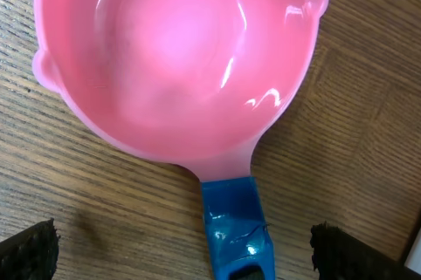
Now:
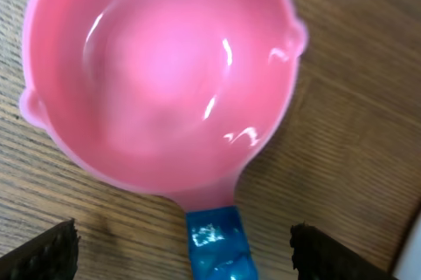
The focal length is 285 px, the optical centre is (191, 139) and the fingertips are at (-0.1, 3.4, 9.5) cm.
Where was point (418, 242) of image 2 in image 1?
out of view
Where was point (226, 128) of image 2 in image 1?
[242, 98]
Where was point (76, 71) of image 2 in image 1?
[88, 38]
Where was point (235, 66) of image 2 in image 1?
[251, 33]
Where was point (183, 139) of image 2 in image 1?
[197, 110]
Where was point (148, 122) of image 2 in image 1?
[160, 96]
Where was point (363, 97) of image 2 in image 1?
[382, 68]
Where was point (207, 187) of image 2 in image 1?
[224, 156]
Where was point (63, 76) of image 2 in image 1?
[74, 45]
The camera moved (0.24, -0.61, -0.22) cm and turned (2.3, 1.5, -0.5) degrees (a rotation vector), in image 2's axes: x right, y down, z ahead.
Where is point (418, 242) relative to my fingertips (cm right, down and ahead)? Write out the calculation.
In image 1: out of view, so can't triangulate
Depth by eye ≈ 13.0 cm
Right of the camera ≈ 10.5 cm
Down from the camera ≈ 4.8 cm
From the fingertips = (right, down, depth) - fingertips = (10.5, 4.8, 13.0) - (-0.1, 3.4, 9.5) = (10.6, 1.4, 3.5) cm
Between the fingers? no
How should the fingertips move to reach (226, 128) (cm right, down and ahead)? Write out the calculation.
In image 1: (242, 98)
Lens distortion: small
With the camera's turn undone = (242, 98) rotated by (-2.3, -1.5, 0.5) degrees = (234, 110)
Shift in y = 110 - 128 = -18 px
Pixels from centre = 110 - 139 = -29 px
Depth = (focal length * move down - pixels from centre * move ahead) / shift = (285 * (-0.61) - (-29) * (-0.22)) / (-18) = (-173.85 - 6.38) / (-18) = -180.23 / (-18) = 10.0 cm
Right of the camera = (x - centre x) * depth / focal length = (226 - 191) * 10.0 / 285 = 1.2 cm
Down from the camera = (y - centre y) * depth / focal length = (128 - 139) * 10.0 / 285 = -0.4 cm
From the fingertips = (right, down, depth) - fingertips = (1.2, -0.4, 10.0) - (-0.1, 3.4, 9.5) = (1.3, -3.8, 0.5) cm
Between the fingers? no
